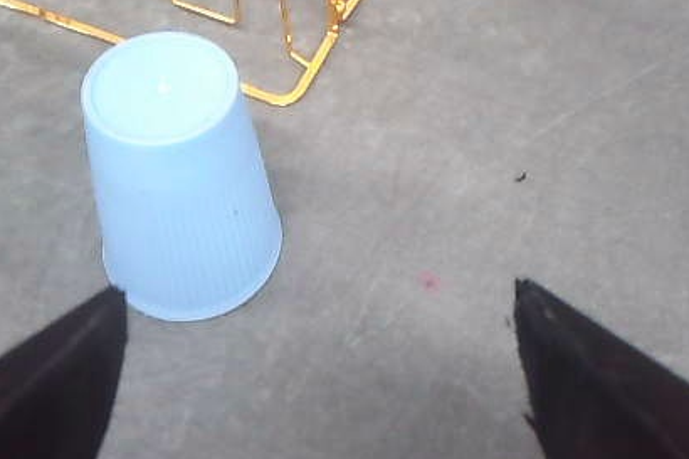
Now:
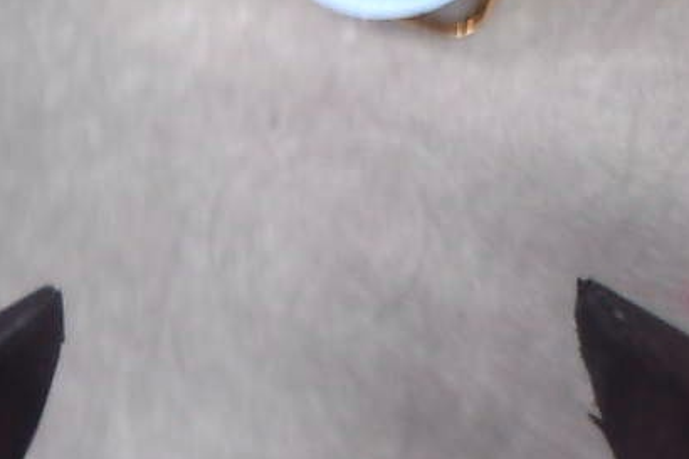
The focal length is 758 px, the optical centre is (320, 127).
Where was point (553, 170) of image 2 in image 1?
[342, 198]
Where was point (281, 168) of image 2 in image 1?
hidden
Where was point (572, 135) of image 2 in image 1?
[356, 175]
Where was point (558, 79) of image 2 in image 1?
[350, 139]
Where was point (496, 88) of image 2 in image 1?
[307, 142]
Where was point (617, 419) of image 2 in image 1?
on the gripper
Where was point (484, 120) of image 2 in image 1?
[297, 163]
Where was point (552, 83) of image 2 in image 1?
[345, 141]
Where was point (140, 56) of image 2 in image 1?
[31, 106]
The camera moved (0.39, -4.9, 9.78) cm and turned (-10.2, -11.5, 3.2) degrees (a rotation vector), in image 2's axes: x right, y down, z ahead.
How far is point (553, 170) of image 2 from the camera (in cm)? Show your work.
In image 1: (342, 198)
Lens distortion: small
With the camera's turn undone = (342, 198) rotated by (10.2, 11.5, -3.2) degrees = (498, 57)
Disparity in y = 57 - 170 = -113 px
Pixels from centre = 57 - 127 = -70 px
Depth = (focal length * move down - pixels from centre * move ahead) / disparity = (758 * (-4.9) - (-70) * 9.78) / (-113) = (-3714.2 - (-684.6)) / (-113) = -3029.6 / (-113) = 26.8 cm
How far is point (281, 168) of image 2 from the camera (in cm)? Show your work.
In image 1: hidden, so can't triangulate
Depth: about 28.6 cm
